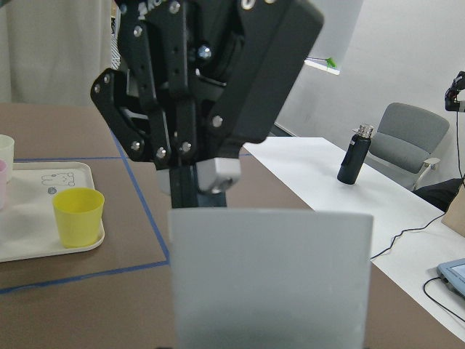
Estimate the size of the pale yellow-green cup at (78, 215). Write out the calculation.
True size: about 9.8 cm
Edge pixels: (78, 187), (78, 246)
Size in pixels = 246 - 187 = 59 px
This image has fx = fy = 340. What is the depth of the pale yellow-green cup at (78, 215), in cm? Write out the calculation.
Distance from the camera = focal length * true size / size in pixels = 340 * 9.8 / 59 = 56.5 cm
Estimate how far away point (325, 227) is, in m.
0.11
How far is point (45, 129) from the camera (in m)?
0.94
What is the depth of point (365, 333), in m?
0.53
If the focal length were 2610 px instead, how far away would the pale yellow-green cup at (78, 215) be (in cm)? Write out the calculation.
Distance from the camera = focal length * true size / size in pixels = 2610 * 9.8 / 59 = 433.5 cm
